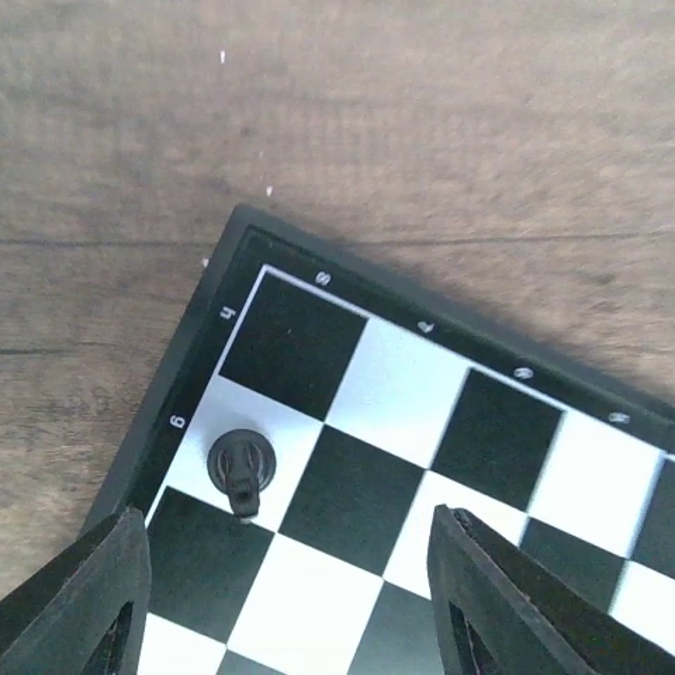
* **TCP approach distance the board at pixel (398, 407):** 2in.
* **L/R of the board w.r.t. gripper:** Right.
